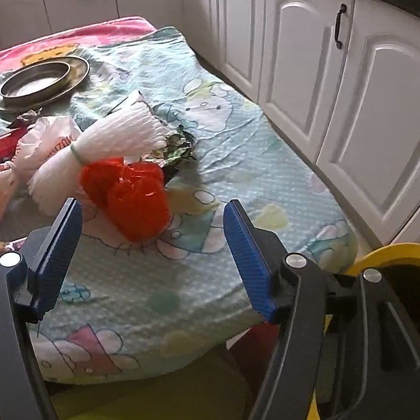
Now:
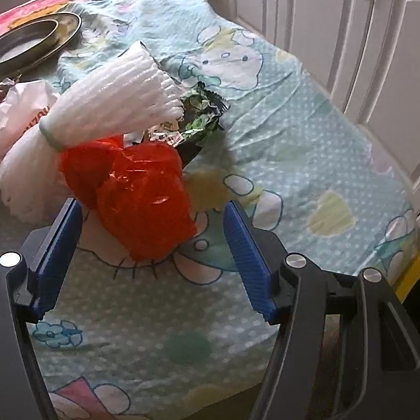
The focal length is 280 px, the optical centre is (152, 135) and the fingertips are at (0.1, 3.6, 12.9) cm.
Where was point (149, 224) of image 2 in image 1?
[141, 220]
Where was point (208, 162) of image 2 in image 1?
[183, 182]
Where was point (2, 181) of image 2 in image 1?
[36, 185]
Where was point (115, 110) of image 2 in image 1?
[123, 140]
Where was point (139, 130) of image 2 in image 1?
[136, 155]
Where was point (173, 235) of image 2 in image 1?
[157, 228]
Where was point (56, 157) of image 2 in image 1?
[80, 170]
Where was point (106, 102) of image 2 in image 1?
[118, 135]
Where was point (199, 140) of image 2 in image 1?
[176, 164]
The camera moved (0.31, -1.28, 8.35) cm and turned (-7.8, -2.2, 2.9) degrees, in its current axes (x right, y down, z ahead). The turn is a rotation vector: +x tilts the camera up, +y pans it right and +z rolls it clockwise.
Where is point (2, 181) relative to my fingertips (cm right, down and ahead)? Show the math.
Match in image 1: (36, 185)
Lens distortion: too large to triangulate
Depth ≈ 16.2 cm
Right of the camera ≈ -9.8 cm
Down from the camera ≈ 3.0 cm
Offset = (right, down, depth) - fingertips = (-9.8, 3.0, 16.2) - (0.1, 3.6, 12.9) = (-9.9, -0.6, 3.3) cm
Would closing now pinch that exact spot? no
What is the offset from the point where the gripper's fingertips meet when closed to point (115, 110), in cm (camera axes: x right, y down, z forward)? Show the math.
Match in image 1: (123, 140)
Lens distortion: small
With the camera's turn undone = (123, 140) rotated by (7.8, 2.2, -2.9) degrees = (133, 103)
Disparity in x = 133 - 115 = 18 px
Pixels from centre = 133 - 152 = -19 px
Depth = (focal length · move right - pixels from centre · move ahead) / disparity = (280 · 0.31 - (-19) · 8.35) / 18 = (86.8 - (-158.65)) / 18 = 245.45 / 18 = 13.6 cm
Right of the camera = (x - centre x) · depth / focal length = (115 - 152) · 13.6 / 280 = -1.8 cm
Down from the camera = (y - centre y) · depth / focal length = (110 - 135) · 13.6 / 280 = -1.2 cm
Offset = (right, down, depth) - fingertips = (-1.8, -1.2, 13.6) - (0.1, 3.6, 12.9) = (-1.9, -4.8, 0.7) cm
Would closing now pinch that exact spot? no
